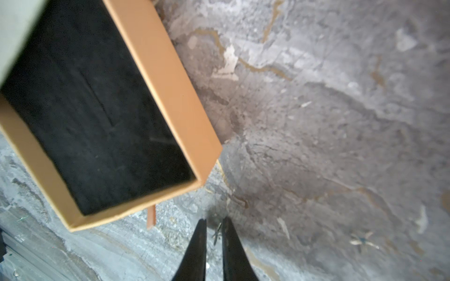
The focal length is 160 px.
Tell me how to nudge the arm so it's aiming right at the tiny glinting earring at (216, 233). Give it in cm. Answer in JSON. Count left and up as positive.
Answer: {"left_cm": 0.0, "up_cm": -0.8}
